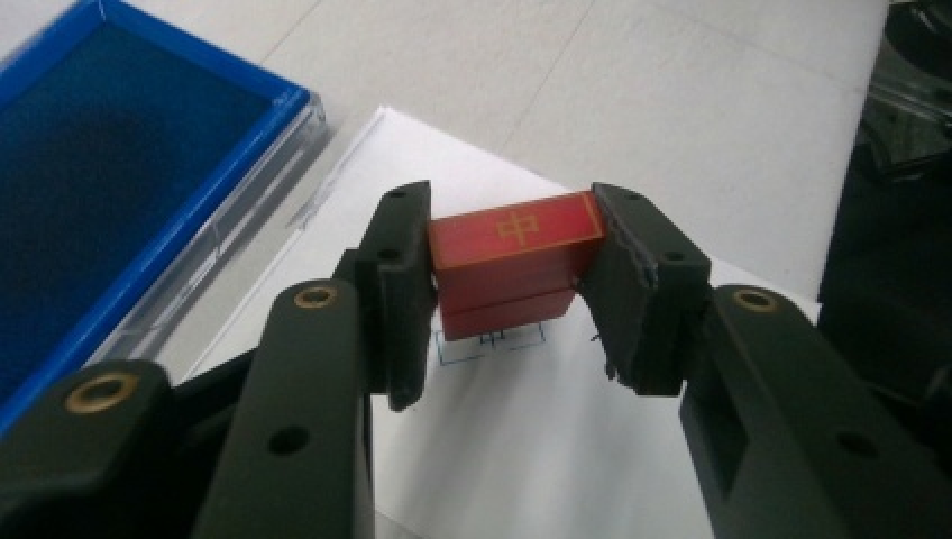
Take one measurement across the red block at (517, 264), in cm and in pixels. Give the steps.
Physical size ≈ 2.8 cm
Edges: (438, 281), (595, 249)
Size in the image = √((595 − 438)² + (281 − 249)²) = 160 px
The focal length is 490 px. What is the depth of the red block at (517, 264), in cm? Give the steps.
Distance = focal length × physical size / size in the image = 490 × 2.8 / 160 = 8.6 cm
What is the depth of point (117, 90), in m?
0.147
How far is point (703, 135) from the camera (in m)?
0.169
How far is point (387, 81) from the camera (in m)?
0.171
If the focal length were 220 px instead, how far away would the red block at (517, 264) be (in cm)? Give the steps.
Distance = focal length × physical size / size in the image = 220 × 2.8 / 160 = 3.9 cm
